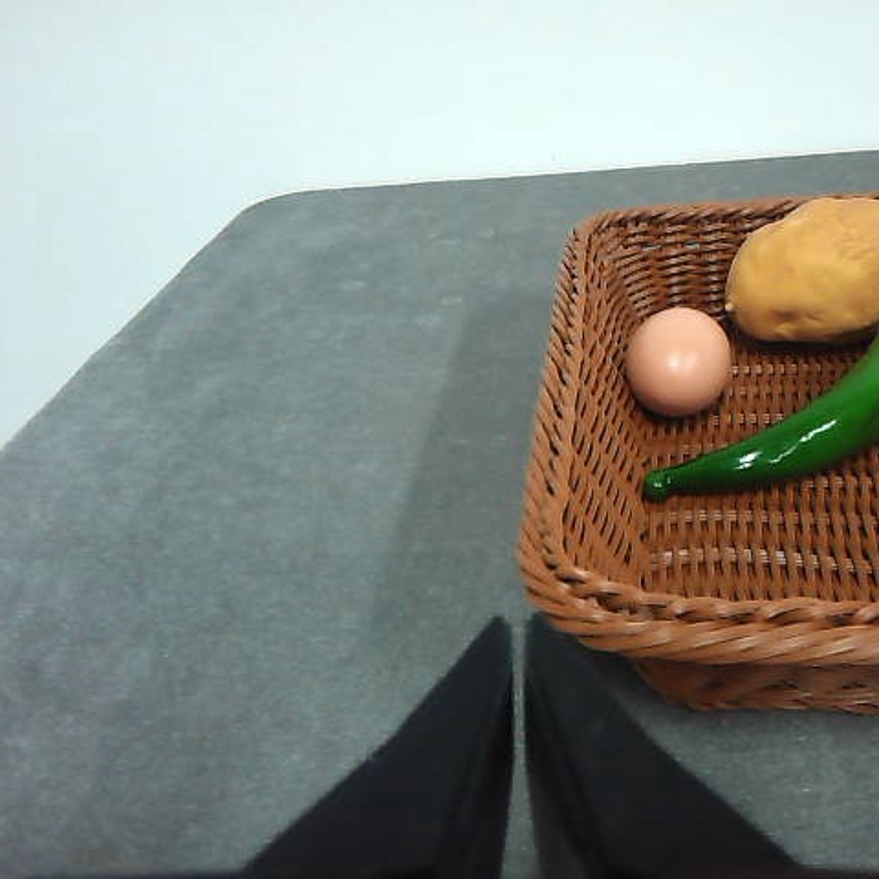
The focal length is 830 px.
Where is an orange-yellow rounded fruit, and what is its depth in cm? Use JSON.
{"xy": [830, 270], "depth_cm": 35.2}
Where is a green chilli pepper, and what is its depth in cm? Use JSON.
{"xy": [826, 418], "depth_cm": 30.5}
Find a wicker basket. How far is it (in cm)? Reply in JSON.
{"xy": [799, 632], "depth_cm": 19.0}
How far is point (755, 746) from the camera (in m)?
0.23
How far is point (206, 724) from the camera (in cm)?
25.7
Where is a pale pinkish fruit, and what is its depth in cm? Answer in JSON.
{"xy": [680, 359], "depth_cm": 33.2}
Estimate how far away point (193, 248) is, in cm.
75.3
